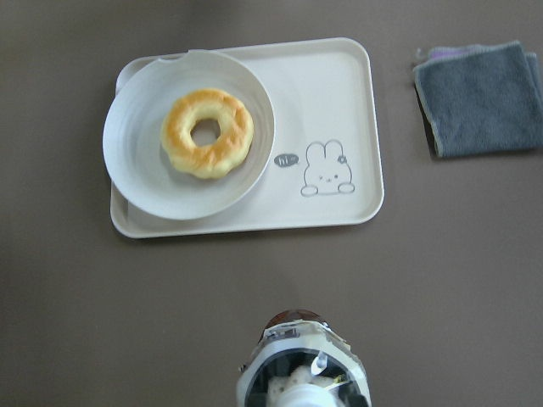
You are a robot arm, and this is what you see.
> Any idea how far point (278, 65) is from point (416, 202) in centimetres? Round it.
23 cm
> From where this photo was taken, how far away is point (272, 209) in centimetres? Round it.
44 cm
> Tell me how far it is between point (272, 209) and point (7, 241). Give it in centimetres. Round it.
32 cm
> depth from camera for point (7, 241)
Give it in centimetres. Round it.
47 cm
> Point (307, 127) — depth in centimetres? Round it.
46 cm
> Judge whether point (292, 82) lies more than 30 cm away from the camera. Answer yes or no.
yes
